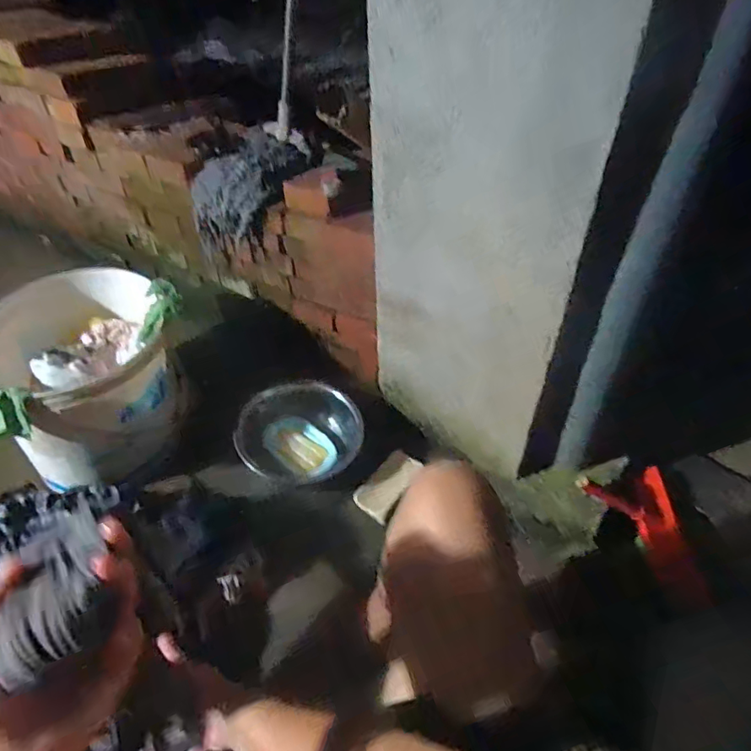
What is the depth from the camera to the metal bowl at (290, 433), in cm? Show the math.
Opposite edges: (232, 435), (365, 435)
Actual span across the view ≈ 24.5 cm
Span in pixels = 365 - 232 = 133 px
Focal length ≈ 510 px
Distance = focal length × actual span / span in pixels = 510 × 24.5 / 133 = 93.9 cm
